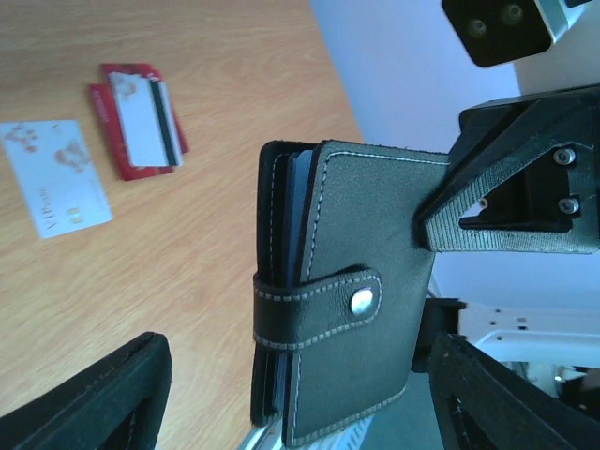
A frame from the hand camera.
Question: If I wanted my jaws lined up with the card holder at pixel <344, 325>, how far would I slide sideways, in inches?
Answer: 0.6 in to the right.

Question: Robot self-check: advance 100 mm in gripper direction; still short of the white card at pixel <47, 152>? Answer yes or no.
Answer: yes

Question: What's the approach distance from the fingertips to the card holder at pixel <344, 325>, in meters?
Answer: 0.026 m from the fingertips.

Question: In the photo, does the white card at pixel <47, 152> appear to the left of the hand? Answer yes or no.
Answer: yes

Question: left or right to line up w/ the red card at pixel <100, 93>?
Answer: Hmm, left.

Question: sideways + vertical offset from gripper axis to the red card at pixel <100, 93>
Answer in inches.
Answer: The in-plane displacement from the gripper axis to the red card at pixel <100, 93> amounts to 6.7 in to the left and 1.4 in up.

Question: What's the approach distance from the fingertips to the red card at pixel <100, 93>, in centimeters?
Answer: The red card at pixel <100, 93> is 25.2 cm ahead.

